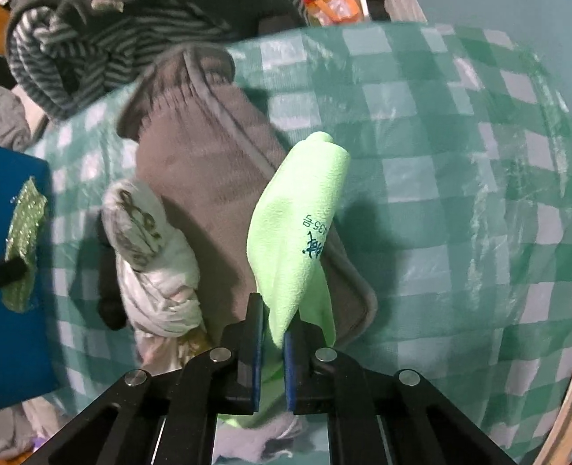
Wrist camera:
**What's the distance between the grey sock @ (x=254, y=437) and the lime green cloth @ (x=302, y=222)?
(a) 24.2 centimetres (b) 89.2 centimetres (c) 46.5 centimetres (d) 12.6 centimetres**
(d) 12.6 centimetres

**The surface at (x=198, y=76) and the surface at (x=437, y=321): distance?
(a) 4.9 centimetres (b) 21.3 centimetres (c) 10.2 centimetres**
(b) 21.3 centimetres

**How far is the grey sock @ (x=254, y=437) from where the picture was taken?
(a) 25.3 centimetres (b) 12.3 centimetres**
(b) 12.3 centimetres

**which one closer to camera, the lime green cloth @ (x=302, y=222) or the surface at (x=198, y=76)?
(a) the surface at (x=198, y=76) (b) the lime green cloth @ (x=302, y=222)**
(b) the lime green cloth @ (x=302, y=222)

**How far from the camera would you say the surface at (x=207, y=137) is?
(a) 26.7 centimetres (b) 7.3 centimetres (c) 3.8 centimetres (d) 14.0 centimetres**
(d) 14.0 centimetres

